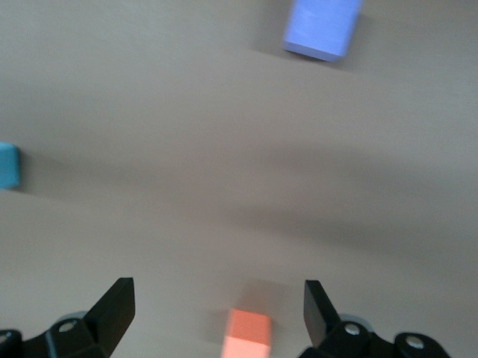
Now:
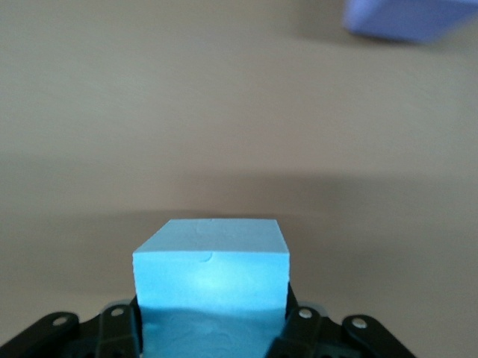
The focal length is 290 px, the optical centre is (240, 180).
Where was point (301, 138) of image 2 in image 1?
[250, 108]
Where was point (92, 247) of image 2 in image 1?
[132, 154]
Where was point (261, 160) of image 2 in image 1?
[226, 118]
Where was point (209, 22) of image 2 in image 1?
[205, 36]
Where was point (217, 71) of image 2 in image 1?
[207, 64]
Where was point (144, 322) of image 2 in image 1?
on the gripper
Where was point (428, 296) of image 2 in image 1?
[313, 209]
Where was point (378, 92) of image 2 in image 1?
[297, 87]
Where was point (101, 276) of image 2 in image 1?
[134, 170]
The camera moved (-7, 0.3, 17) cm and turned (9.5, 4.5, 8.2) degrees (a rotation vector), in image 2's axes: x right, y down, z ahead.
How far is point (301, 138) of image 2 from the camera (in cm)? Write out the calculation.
Match in image 1: (250, 108)
Lens distortion: small
Corrected for the turn = (250, 108) rotated by (-9.5, -4.5, -8.2) degrees = (221, 158)
Parallax in x = 221 - 301 = -80 px
Pixels from centre = 221 - 240 = -19 px
Depth = (focal length × move right - pixels from centre × move ahead) / parallax = (290 × (-7) - (-19) × 17) / (-80) = (-2030 - (-323)) / (-80) = -1707 / (-80) = 21.3 cm
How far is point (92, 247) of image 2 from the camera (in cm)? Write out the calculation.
Match in image 1: (132, 154)
Lens distortion: small
Corrected for the turn = (132, 154) rotated by (-9.5, -4.5, -8.2) degrees = (106, 220)
Parallax in y = 220 - 247 = -27 px
Pixels from centre = 220 - 180 = 40 px
Depth = (focal length × move down - pixels from centre × move ahead) / parallax = (290 × 0.3 - 40 × 17) / (-27) = (87 - 680) / (-27) = -593 / (-27) = 22.0 cm
